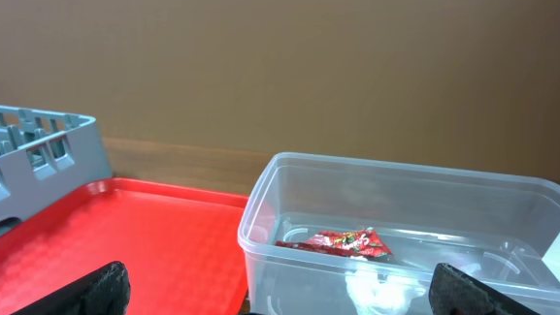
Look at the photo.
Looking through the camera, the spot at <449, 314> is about 0.084 metres away.
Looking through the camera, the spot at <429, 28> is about 0.513 metres away.
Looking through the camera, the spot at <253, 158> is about 0.621 metres away.
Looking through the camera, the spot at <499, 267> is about 0.354 metres away.
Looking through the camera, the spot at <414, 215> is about 0.386 metres away.
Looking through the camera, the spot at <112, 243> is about 0.372 metres away.
